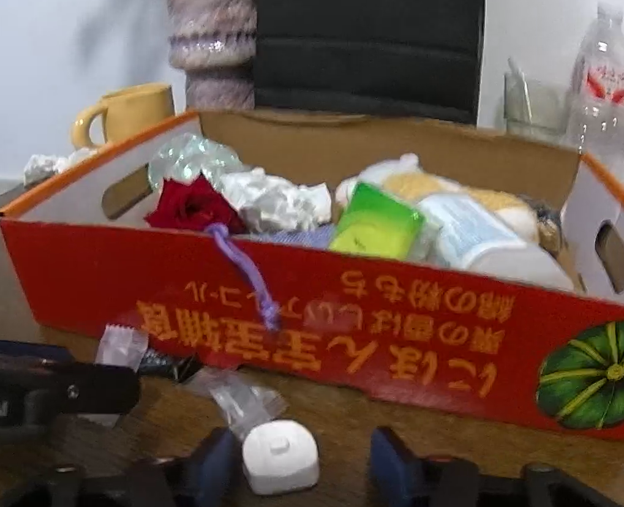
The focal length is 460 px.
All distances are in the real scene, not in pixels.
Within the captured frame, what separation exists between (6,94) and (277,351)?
111.8 centimetres

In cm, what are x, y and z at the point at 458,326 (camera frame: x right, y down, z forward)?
(5.1, 2.4, 15.1)

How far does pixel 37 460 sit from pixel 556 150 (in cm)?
38.5

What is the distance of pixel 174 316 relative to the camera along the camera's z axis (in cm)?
18.8

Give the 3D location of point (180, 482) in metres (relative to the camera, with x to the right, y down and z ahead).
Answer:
(-0.028, 0.048, 0.085)

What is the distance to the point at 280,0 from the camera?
18.47 inches

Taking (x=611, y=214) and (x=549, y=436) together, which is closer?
(x=549, y=436)

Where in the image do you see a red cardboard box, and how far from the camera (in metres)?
(425, 343), 0.159 metres

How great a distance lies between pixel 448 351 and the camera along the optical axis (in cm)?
15.8

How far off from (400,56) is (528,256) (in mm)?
356

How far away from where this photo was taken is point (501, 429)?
0.549 feet

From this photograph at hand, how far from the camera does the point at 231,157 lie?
310mm

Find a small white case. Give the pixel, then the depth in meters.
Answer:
(281, 456), 0.149 meters

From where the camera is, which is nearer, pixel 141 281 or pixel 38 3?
pixel 141 281

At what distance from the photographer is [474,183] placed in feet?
1.134

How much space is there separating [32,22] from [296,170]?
83.2 cm

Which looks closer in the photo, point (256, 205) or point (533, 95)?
point (256, 205)

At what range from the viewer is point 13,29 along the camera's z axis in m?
0.790

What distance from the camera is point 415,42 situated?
1.420 feet

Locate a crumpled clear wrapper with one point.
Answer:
(241, 398)
